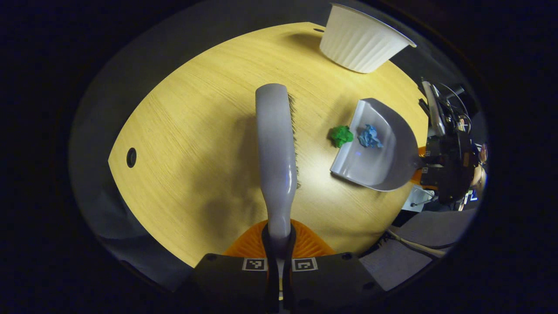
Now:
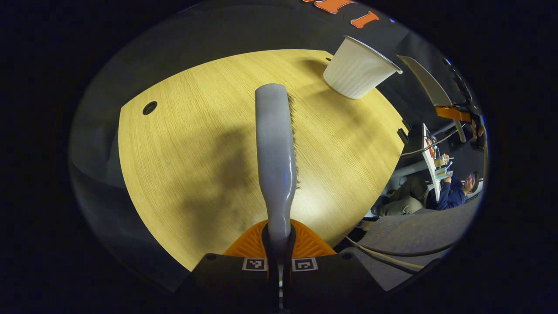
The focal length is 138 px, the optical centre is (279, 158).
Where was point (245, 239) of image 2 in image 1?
on the gripper
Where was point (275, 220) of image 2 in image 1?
on the gripper
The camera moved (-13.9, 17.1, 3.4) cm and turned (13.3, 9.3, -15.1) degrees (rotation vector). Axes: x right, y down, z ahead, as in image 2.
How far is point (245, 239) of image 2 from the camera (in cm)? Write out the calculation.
Match in image 1: it moves with the camera, so can't triangulate
Estimated depth ≈ 9.7 cm
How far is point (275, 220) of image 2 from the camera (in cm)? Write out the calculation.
Match in image 1: it moves with the camera, so can't triangulate
Estimated depth ≈ 10.4 cm
